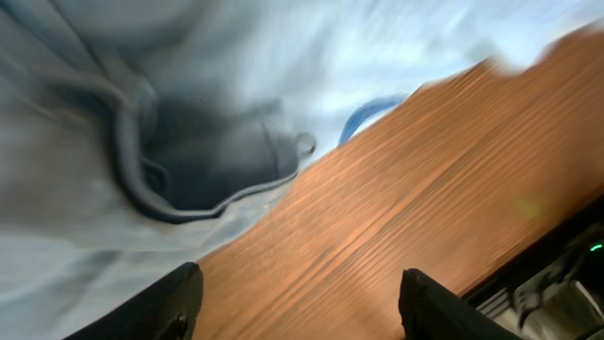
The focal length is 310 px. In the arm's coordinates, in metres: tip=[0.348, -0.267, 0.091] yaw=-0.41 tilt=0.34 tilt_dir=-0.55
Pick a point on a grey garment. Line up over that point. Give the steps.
Grey garment: pixel (233, 75)
Where the gripper would land: (264, 197)
Offset right in the image ≈ -0.004 m
Offset up in the image ≈ 0.046 m
Image right, in the arm's axes = (cos(yaw), sin(yaw)) = (cos(-0.41), sin(-0.41)) = (0.917, -0.399)
Image up, in the arm's axes = (-sin(yaw), cos(yaw)) = (0.399, 0.917)
Move = offset right × image right + offset up × image up = -0.004 × (0.917, -0.399) + 0.046 × (0.399, 0.917) = (0.015, 0.044) m
New position = tip + move = (0.348, -0.267) + (0.015, 0.044) = (0.363, -0.223) m
Distance to move = √(0.015² + 0.044²) = 0.046 m
Already lined up (within 0.02 m)? 0.046 ≥ 0.02, so no
